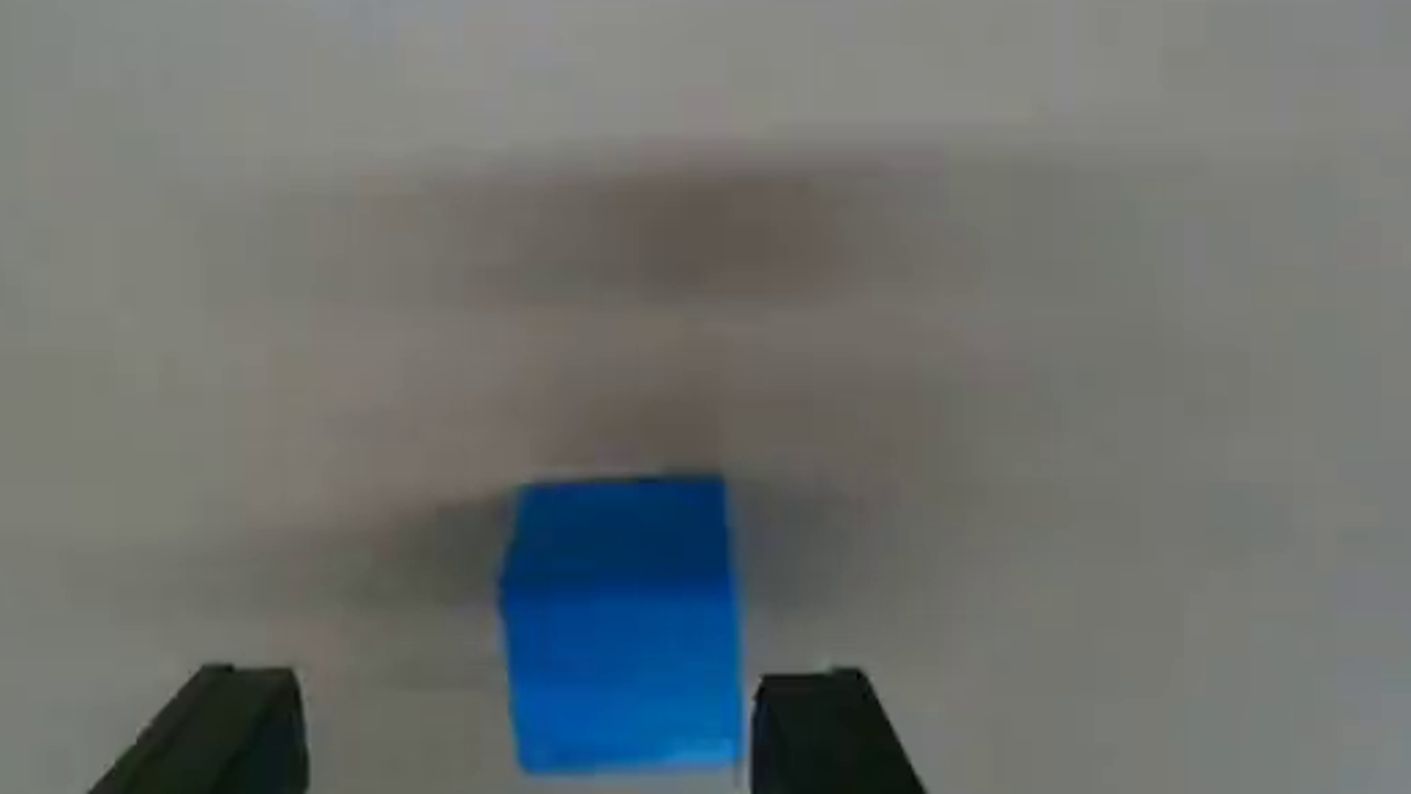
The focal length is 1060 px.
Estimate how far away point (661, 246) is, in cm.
23.7
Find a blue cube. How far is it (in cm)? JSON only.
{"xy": [623, 604], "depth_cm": 21.4}
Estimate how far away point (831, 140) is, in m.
0.228
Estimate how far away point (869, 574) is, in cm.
26.5
